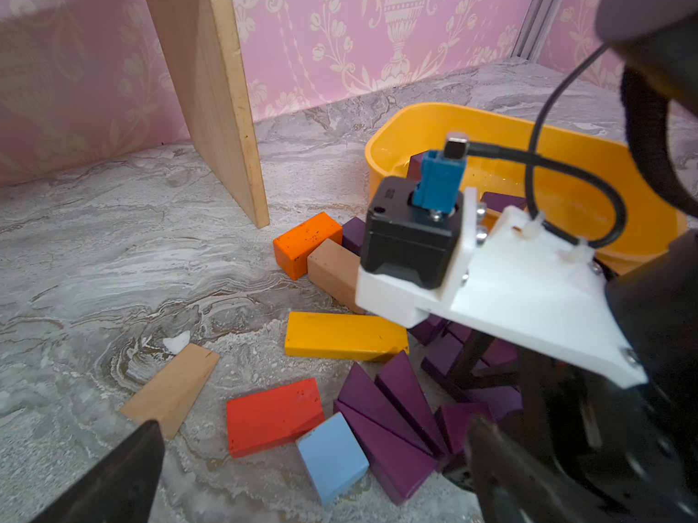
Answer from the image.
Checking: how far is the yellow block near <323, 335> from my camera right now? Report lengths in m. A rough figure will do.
0.23 m
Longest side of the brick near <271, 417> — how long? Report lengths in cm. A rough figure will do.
6 cm
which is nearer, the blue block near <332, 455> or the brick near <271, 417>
the blue block
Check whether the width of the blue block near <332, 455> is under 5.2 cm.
yes
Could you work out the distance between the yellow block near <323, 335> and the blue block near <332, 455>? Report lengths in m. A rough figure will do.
0.08 m
